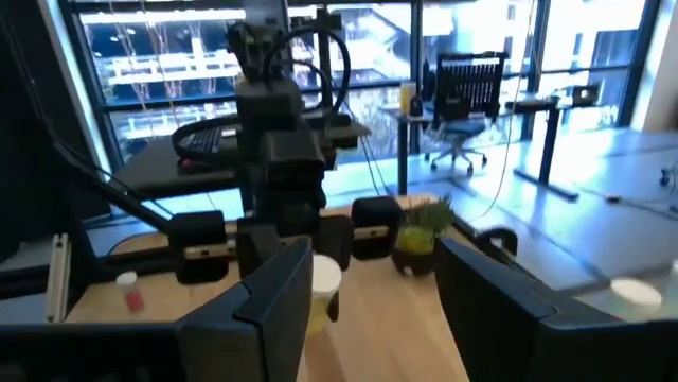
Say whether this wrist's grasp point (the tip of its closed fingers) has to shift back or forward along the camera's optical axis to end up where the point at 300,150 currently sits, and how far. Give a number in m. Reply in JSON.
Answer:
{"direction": "forward", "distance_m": 0.172}

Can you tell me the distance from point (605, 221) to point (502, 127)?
5.655 feet

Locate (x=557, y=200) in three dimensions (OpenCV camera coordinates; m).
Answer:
(1.820, 0.071, 2.934)

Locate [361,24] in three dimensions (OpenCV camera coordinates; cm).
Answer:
(15.8, -166.6, 342.4)

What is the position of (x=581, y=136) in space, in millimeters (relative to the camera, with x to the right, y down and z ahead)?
(3130, -737, 4537)

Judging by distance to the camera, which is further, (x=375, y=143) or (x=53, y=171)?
(x=375, y=143)

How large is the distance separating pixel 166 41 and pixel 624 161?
4.720 metres

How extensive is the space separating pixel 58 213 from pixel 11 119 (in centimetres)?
15.9

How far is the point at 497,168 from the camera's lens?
12.292 ft

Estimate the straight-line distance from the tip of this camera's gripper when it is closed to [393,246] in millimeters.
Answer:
219

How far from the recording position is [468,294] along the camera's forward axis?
0.083 metres

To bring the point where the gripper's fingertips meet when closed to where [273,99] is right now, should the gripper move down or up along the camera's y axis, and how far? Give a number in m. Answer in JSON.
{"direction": "up", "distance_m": 0.100}

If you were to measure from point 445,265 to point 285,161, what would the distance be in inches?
7.72

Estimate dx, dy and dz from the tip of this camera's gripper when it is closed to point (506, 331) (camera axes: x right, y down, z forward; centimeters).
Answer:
(2.1, 0.9, -4.2)

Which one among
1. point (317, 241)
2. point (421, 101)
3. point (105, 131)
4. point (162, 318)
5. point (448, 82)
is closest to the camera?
point (317, 241)

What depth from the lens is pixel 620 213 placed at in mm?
2619

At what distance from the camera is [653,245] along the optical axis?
221.1cm

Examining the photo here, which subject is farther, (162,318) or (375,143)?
(375,143)

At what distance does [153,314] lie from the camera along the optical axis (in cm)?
54.4

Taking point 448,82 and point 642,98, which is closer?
point 448,82

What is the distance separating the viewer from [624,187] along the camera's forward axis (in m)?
2.994

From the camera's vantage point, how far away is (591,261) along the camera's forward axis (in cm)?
210.6

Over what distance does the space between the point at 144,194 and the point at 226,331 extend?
1036mm

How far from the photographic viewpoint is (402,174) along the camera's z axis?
115.32 inches

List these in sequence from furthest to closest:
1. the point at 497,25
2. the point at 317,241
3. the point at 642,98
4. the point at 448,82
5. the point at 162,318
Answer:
the point at 642,98 → the point at 497,25 → the point at 448,82 → the point at 162,318 → the point at 317,241

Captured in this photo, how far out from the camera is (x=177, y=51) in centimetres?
318.8

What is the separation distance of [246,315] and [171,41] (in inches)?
147.78
